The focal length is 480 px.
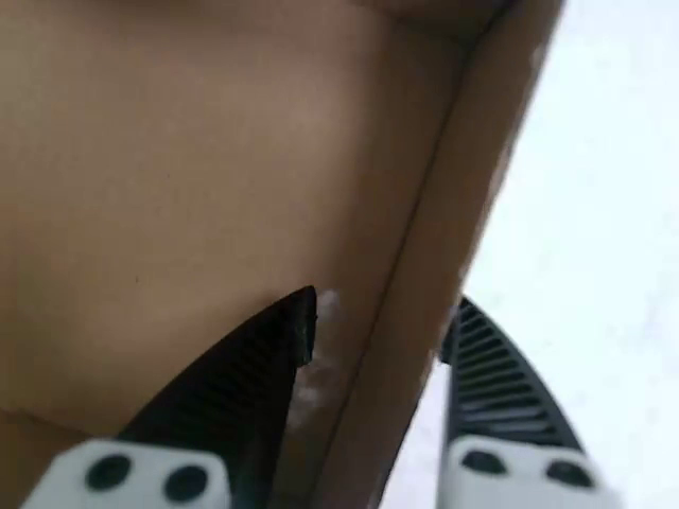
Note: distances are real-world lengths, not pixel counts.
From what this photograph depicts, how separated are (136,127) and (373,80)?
3.06 inches

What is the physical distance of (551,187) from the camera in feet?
0.485

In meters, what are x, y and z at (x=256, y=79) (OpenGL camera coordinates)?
(-0.030, 0.056, -0.153)

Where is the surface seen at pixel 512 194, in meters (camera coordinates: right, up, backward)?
(0.051, 0.019, -0.149)

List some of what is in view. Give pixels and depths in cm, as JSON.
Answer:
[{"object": "box", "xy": [213, 159], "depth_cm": 15.6}]

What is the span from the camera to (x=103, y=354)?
0.163 m

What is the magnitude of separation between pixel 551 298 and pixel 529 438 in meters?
0.075

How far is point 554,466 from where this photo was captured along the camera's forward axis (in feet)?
0.254

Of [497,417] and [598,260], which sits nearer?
[497,417]

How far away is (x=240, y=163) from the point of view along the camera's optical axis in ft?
0.514

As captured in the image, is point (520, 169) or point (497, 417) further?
point (520, 169)

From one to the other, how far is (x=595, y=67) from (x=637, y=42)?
0.016 metres

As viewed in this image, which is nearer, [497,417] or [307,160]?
[497,417]

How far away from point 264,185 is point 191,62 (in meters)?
0.044

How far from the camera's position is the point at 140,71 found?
152mm

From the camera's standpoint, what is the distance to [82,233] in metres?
0.158

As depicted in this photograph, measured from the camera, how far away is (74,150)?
154 mm

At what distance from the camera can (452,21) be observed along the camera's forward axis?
143 mm
